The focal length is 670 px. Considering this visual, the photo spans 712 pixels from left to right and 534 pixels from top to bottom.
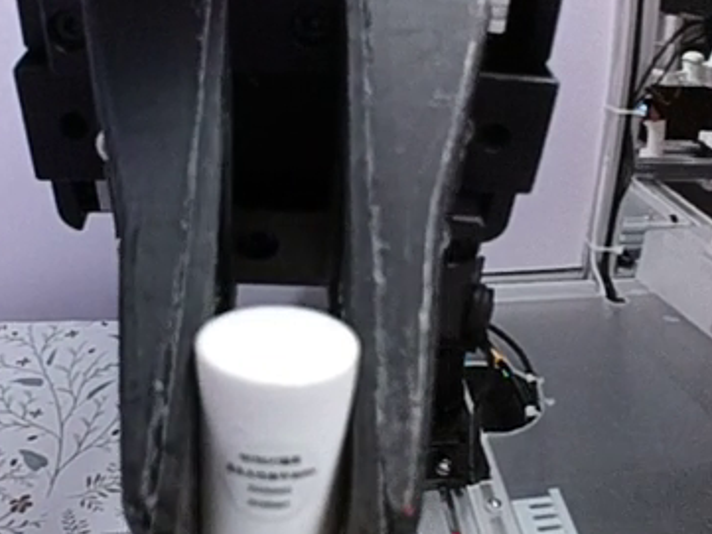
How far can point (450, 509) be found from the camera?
0.45 metres

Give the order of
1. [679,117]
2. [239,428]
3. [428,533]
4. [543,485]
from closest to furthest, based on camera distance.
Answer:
1. [239,428]
2. [428,533]
3. [543,485]
4. [679,117]

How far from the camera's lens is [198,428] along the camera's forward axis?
0.210ft

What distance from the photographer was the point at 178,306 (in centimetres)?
6.6

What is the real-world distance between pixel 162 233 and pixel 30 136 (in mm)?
65

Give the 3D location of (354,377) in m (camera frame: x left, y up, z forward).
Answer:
(0.000, -0.010, 0.062)

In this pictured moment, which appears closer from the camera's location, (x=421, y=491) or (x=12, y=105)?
(x=421, y=491)

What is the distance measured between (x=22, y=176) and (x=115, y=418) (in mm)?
290

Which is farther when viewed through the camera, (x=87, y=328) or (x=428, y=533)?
(x=87, y=328)

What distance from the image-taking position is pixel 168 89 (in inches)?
3.09

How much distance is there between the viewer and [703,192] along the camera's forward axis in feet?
3.57

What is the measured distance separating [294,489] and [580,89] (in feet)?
2.24

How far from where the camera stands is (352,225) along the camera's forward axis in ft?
0.24

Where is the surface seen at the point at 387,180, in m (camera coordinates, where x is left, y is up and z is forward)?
(-0.004, 0.010, 0.075)

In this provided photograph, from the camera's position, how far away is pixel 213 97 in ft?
0.26

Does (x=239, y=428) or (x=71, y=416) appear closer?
(x=239, y=428)

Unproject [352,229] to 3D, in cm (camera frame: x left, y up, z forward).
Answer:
(0.0, 0.4, 7.2)

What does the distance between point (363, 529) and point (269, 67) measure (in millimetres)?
74

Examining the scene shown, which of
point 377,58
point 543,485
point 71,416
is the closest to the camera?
point 377,58

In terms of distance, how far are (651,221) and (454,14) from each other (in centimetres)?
92.0

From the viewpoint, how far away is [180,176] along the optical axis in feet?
0.24

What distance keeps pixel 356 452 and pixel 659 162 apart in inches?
46.35

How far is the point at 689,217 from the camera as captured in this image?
36.71 inches
